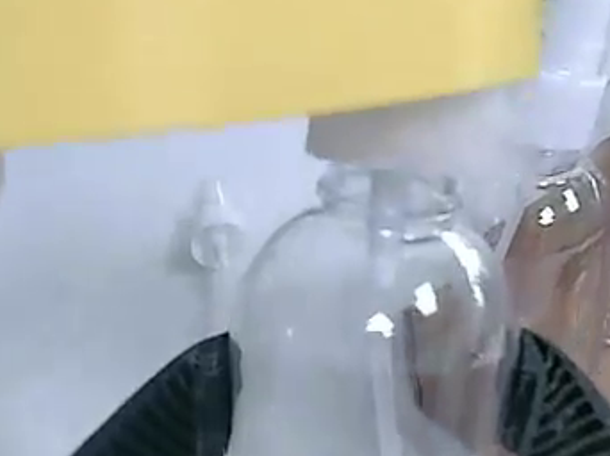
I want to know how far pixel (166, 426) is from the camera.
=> ~10.8 cm
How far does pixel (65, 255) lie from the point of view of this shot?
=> ~37.7 cm
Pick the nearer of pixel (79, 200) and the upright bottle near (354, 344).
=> the upright bottle near (354, 344)
